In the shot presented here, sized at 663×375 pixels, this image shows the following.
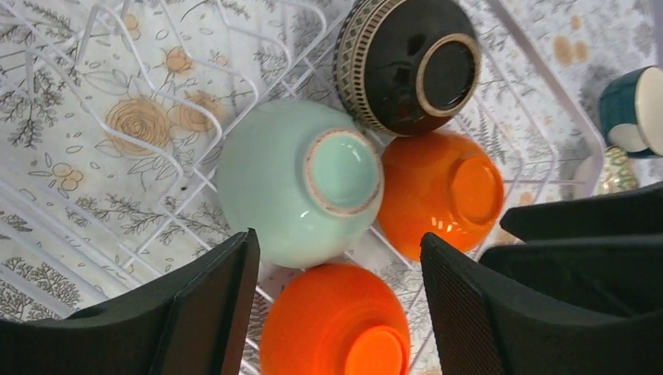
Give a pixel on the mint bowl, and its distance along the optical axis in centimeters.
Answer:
[300,182], 22.7 centimeters

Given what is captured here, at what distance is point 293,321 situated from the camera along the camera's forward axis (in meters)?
0.243

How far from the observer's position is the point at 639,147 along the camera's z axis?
1.518 feet

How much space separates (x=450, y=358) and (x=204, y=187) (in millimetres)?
220

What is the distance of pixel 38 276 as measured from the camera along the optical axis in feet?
0.776

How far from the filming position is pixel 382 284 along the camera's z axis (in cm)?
28.1

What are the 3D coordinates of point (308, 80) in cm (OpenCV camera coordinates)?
(-1.8, -8.8, 32.7)

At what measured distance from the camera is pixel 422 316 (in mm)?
360

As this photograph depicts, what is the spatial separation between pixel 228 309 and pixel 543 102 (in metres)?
0.473

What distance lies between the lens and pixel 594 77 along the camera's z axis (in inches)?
20.52

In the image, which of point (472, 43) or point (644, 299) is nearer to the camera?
point (644, 299)

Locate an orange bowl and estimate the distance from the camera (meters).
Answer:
(337, 334), 0.238 meters

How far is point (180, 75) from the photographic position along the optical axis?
282 mm

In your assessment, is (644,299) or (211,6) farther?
(211,6)

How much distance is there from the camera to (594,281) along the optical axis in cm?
13.6

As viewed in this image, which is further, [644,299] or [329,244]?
[329,244]

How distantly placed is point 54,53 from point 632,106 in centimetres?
56.9

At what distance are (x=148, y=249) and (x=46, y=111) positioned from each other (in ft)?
0.342

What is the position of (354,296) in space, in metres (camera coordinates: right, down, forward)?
(0.015, 0.071, 0.256)
